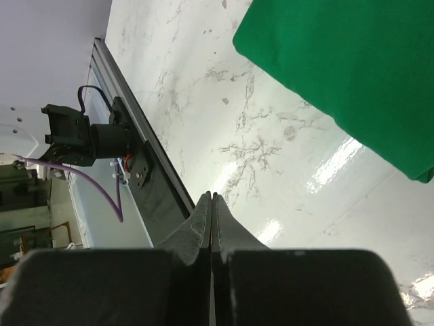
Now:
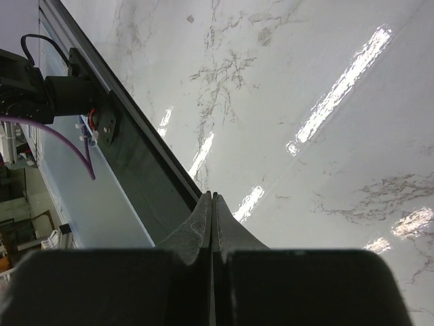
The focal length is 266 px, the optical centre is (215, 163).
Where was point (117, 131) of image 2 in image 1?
[148, 178]
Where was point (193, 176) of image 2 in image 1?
hidden
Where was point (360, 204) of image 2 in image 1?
hidden
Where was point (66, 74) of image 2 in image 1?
[108, 118]
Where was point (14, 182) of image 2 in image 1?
[40, 190]
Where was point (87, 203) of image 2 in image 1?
[111, 234]
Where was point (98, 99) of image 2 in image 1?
[134, 146]
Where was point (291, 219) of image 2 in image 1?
hidden
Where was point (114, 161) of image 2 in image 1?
[142, 204]
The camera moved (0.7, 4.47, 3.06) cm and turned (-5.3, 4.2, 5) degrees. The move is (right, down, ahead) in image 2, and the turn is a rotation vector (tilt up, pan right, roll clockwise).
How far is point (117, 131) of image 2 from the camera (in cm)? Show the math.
Same point in image 1: (148, 178)
Lens distortion: small
Corrected for the turn = (148, 178) rotated by (5.3, -4.2, -5) degrees = (128, 160)
Disparity in y = 160 − 131 = 29 px
Pixels from centre = 160 − 163 = -3 px
Depth = (focal length × move down − pixels from centre × move ahead) / disparity = (266 × 4.47 − (-3) × 3.06) / 29 = (1189.02 − (-9.18)) / 29 = 1198.2 / 29 = 41.3 cm
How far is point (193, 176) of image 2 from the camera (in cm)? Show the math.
Same point in image 1: hidden, so can't triangulate
Depth by eye ≈ 30.3 cm
